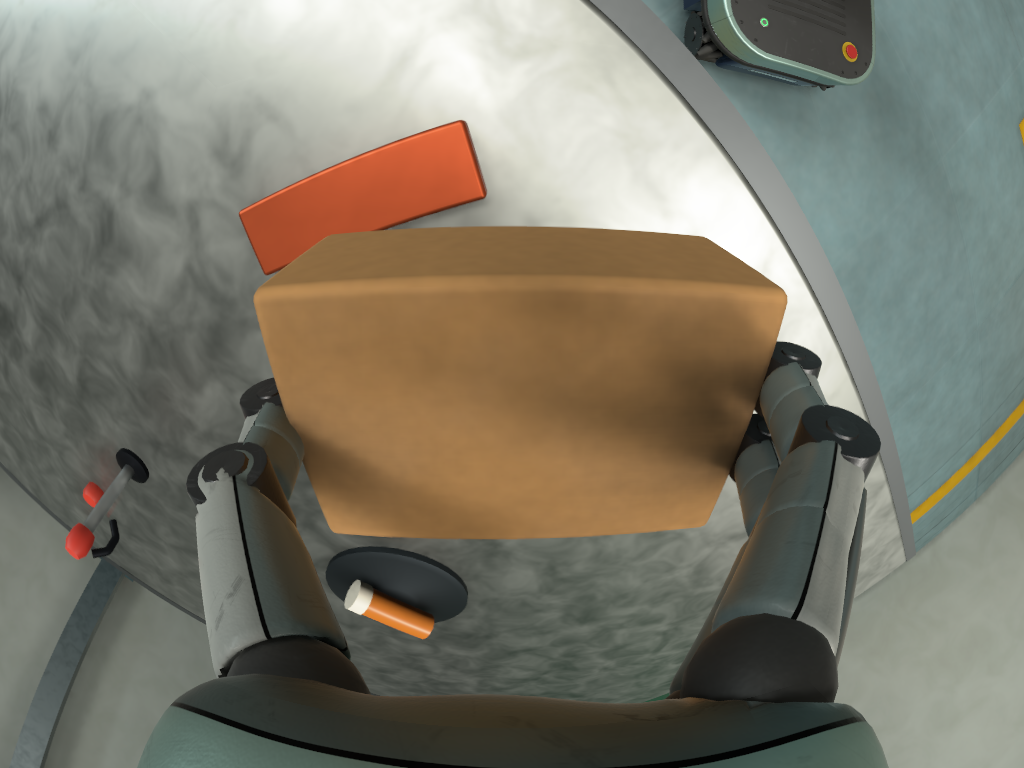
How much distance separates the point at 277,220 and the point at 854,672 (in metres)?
3.991

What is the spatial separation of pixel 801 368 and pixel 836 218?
1.379m

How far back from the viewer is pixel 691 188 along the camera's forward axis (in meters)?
0.249

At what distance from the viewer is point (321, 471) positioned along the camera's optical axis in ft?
0.353

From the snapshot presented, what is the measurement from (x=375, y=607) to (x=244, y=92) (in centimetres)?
50.2

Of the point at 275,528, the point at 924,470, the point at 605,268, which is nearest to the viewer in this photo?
the point at 275,528

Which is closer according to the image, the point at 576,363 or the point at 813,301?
the point at 576,363

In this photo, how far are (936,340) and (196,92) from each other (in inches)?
87.96

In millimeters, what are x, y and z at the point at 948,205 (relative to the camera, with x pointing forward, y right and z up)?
(913, 1565, 640)

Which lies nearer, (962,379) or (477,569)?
(477,569)

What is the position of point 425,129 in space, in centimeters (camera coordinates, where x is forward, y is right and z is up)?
(23.0, -5.2, 15.3)

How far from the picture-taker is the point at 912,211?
37.42 inches

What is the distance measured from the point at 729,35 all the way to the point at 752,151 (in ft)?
2.317

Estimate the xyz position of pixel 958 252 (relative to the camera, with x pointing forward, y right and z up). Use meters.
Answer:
(1.002, 1.721, 0.507)

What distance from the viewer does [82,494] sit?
43.3 cm

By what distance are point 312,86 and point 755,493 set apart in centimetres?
30.2

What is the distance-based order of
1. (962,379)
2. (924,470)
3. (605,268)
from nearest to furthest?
(605,268)
(962,379)
(924,470)

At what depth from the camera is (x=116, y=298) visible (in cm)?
27.6

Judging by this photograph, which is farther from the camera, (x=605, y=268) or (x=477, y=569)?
(x=477, y=569)

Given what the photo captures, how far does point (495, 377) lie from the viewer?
93mm

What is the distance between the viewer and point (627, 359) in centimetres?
9.1

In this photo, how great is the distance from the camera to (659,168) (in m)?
0.243

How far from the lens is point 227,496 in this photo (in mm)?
68
